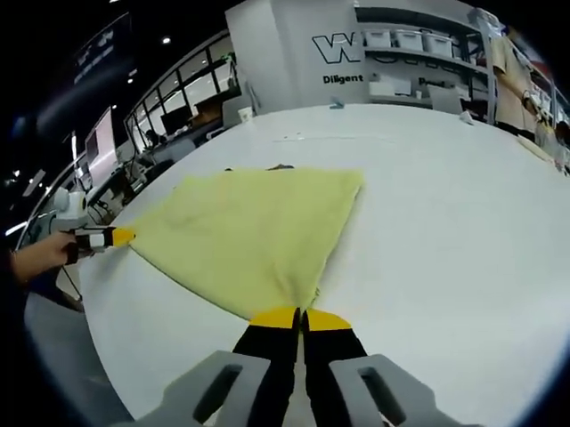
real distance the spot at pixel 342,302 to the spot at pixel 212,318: 10.7 cm
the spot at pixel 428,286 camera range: 11.5 cm
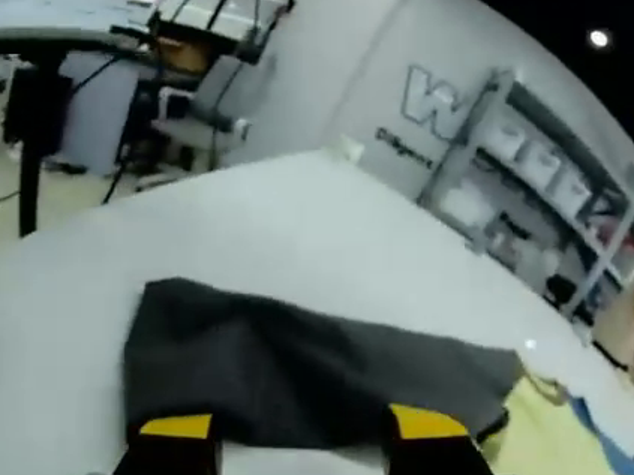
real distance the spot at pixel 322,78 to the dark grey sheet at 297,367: 242.8 cm
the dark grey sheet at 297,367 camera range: 14.8 cm
